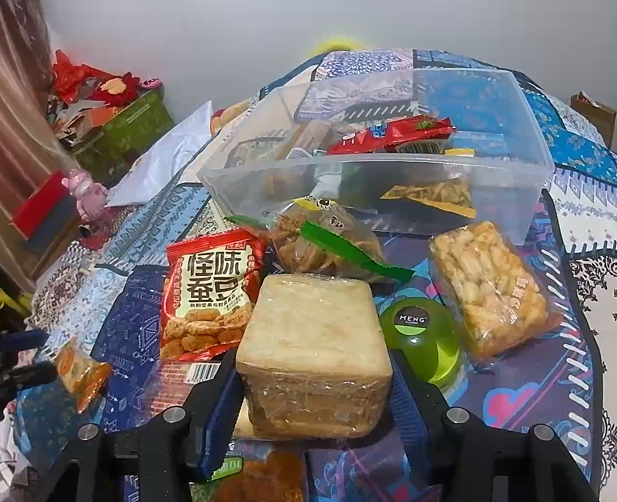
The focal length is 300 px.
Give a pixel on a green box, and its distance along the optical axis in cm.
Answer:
(125,128), 124.0 cm

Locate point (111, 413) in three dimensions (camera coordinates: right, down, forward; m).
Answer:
(-0.151, 0.117, 0.171)

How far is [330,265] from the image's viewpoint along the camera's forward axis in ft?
0.571

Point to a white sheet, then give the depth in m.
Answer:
[164,152], 0.840 m

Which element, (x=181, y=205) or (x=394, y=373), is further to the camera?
(x=181, y=205)

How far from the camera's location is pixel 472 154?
0.736ft

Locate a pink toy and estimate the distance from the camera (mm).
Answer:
(84, 197), 816 mm

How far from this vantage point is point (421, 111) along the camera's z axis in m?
0.309

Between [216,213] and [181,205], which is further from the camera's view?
[181,205]

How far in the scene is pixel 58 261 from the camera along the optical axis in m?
0.731

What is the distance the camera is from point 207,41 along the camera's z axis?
3.870ft

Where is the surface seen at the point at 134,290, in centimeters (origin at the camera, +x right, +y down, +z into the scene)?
(-18.1, 3.6, 27.8)

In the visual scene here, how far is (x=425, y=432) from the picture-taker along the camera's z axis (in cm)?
6.6

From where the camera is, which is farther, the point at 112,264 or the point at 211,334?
the point at 112,264

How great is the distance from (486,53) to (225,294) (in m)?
1.379

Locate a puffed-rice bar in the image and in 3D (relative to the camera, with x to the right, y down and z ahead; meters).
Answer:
[490,286], at (0.092, 0.016, 0.135)

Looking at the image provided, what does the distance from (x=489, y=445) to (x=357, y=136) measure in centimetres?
19.9

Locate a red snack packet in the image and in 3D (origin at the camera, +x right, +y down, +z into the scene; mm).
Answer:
[211,295], at (-66, 29, 198)

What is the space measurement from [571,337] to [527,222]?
3.05 inches

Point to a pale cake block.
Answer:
(313, 336)

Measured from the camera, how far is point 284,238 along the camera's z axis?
198 millimetres

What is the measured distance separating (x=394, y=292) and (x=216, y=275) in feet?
0.391

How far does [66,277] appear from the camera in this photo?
2.099 ft
